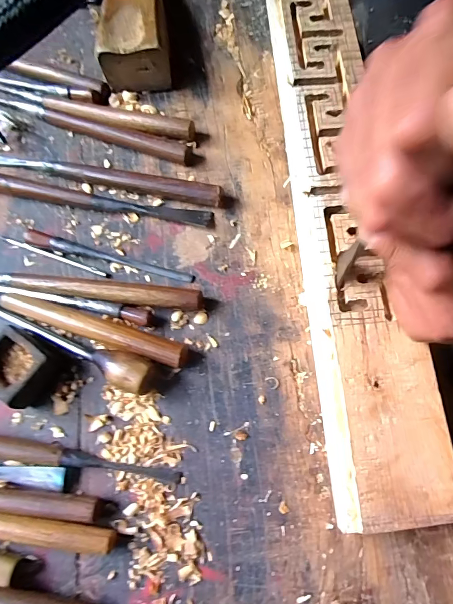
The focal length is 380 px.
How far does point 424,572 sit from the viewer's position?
0.798 ft

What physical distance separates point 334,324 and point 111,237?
214 millimetres

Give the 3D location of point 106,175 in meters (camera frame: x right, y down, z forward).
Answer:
(-0.105, -0.115, 0.362)

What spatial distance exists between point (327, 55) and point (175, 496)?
1.366 feet

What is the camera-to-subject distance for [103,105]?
0.393 m

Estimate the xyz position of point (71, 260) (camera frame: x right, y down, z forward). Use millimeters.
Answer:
(-133, -36, 352)

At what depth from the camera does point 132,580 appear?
0.267 m

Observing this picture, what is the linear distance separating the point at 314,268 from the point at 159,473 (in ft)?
0.645

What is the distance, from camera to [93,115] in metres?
0.389

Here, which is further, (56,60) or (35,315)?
(56,60)

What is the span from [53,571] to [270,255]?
0.948 feet

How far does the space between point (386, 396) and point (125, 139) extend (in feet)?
1.075

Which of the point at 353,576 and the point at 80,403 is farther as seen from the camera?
the point at 80,403

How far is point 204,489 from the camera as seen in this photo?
0.280 meters

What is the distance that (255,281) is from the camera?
326mm

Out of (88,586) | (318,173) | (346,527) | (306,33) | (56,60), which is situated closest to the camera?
(346,527)

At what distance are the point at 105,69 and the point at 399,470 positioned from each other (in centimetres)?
43.5

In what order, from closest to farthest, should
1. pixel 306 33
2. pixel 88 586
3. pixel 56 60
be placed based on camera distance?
pixel 88 586
pixel 306 33
pixel 56 60

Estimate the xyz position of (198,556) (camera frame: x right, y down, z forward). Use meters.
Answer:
(-0.017, 0.181, 0.266)

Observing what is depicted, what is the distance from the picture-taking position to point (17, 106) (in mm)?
411

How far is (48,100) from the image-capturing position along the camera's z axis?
40.3 cm

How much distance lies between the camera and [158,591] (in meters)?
0.263

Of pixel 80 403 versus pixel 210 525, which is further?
pixel 80 403
